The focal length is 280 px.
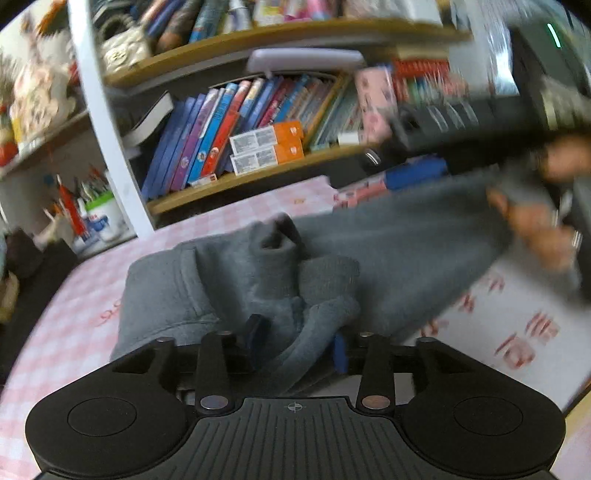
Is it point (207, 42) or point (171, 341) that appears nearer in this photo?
point (171, 341)

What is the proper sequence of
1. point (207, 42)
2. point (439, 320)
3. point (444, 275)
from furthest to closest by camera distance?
1. point (207, 42)
2. point (444, 275)
3. point (439, 320)

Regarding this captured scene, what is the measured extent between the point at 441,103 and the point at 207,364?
137 millimetres

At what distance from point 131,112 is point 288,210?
556mm

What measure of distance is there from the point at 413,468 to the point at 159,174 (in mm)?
626

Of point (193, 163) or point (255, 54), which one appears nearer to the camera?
point (255, 54)

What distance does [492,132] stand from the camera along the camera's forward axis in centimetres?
9.4

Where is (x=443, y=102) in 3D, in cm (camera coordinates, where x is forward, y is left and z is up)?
(9.6, -6.5, 6.8)

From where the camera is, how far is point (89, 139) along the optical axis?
59.5 cm

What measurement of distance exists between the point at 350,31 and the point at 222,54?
29.7cm

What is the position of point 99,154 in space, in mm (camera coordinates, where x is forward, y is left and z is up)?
(621, 581, 297)

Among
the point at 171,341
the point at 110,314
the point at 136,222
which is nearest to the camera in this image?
the point at 171,341

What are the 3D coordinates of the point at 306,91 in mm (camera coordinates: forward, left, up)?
(532, -21, 361)

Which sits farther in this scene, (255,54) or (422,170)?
(255,54)

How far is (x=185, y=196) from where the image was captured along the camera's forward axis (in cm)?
51.0

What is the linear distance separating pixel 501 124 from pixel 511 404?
0.115 metres

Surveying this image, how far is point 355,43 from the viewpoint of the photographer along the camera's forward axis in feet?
1.760

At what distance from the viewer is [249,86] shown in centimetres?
50.4

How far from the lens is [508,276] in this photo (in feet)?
0.617

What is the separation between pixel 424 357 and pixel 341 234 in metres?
0.194

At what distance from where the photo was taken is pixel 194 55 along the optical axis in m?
0.412

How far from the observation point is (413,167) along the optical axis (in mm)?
211

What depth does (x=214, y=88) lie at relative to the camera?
0.488 m
